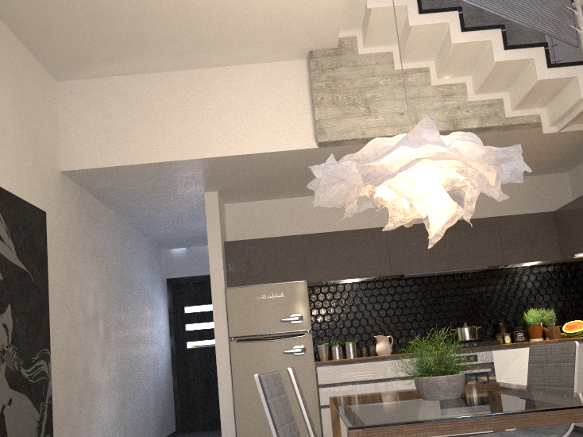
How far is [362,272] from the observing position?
293 inches

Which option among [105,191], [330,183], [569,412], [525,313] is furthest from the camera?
[525,313]

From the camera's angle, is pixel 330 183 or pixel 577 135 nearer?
pixel 330 183

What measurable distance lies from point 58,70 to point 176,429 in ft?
19.8

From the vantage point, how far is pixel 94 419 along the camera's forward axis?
21.0 feet

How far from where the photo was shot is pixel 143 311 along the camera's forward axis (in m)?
8.84

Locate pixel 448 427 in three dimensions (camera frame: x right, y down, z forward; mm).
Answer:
(553, 738, 2462)

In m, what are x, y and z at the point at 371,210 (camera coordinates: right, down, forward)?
(0.90, -0.09, 7.93)

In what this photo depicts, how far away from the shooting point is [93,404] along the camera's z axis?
21.0 ft

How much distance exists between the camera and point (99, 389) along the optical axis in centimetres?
665

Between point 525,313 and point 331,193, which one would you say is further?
point 525,313

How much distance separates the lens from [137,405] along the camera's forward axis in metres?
8.04

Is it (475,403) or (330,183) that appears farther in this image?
(330,183)

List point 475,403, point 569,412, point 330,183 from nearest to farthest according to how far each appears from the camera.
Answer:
1. point 569,412
2. point 475,403
3. point 330,183

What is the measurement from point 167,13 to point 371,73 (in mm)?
1811

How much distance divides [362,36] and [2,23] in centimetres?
287

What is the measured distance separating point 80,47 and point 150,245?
4.39m

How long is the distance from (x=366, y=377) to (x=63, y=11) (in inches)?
170

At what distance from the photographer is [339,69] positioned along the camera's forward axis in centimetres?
606

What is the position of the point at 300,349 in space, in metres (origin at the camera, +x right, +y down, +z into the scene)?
(0.09, 1.29, 6.89)

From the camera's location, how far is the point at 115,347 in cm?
736

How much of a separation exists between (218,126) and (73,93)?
1.33 m

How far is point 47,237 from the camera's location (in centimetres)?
563
